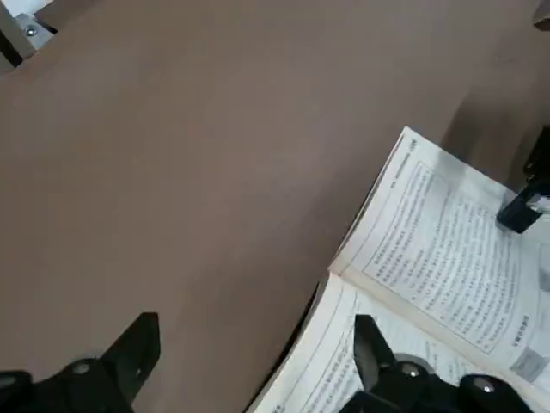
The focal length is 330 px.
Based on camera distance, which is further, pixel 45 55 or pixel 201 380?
pixel 45 55

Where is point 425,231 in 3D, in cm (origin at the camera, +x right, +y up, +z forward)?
(12.7, -1.7, 28.3)

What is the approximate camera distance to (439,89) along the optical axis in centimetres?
35.9

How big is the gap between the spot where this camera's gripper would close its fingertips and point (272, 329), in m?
0.11

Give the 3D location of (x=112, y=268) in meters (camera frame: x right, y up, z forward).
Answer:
(-0.126, -0.044, 0.255)

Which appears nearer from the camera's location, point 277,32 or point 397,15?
point 277,32

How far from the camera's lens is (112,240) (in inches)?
10.27

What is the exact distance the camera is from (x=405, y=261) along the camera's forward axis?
270 millimetres

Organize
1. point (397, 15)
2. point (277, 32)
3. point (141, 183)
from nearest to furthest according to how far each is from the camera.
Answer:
point (141, 183)
point (277, 32)
point (397, 15)

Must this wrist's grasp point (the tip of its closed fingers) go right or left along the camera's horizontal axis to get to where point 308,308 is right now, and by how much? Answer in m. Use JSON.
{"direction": "right", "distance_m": 0.034}

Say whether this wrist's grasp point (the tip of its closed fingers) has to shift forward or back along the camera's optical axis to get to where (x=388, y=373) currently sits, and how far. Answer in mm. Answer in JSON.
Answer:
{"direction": "back", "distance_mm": 60}

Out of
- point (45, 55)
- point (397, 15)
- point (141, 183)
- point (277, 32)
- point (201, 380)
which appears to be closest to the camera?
point (201, 380)

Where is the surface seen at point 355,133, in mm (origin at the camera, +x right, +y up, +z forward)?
(77, 75, 325)

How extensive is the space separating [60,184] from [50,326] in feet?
0.36

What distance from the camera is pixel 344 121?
0.33m

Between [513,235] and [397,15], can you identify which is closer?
[513,235]

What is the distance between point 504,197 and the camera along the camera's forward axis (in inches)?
12.93

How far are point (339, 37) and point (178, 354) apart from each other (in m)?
0.34

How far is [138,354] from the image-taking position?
0.12 m

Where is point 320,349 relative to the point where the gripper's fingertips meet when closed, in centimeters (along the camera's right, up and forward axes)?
(3.7, -4.0, 6.0)

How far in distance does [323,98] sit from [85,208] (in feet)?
0.78

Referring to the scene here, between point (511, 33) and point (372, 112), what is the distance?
232 mm

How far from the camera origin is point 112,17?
1.054 feet

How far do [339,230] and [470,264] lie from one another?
11.4cm

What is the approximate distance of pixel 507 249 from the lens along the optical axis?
0.30 metres

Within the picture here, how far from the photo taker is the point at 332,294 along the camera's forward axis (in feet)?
0.79

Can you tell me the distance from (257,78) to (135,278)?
215mm
